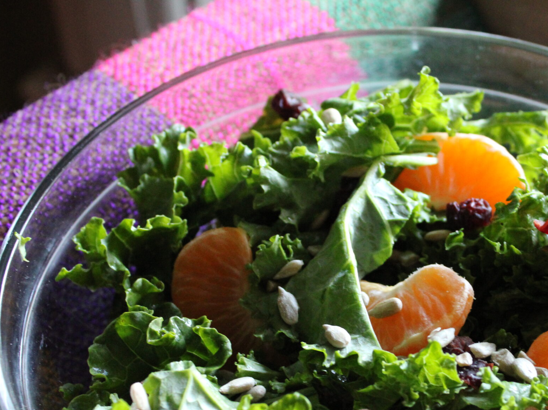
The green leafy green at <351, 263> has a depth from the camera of 0.334 meters.
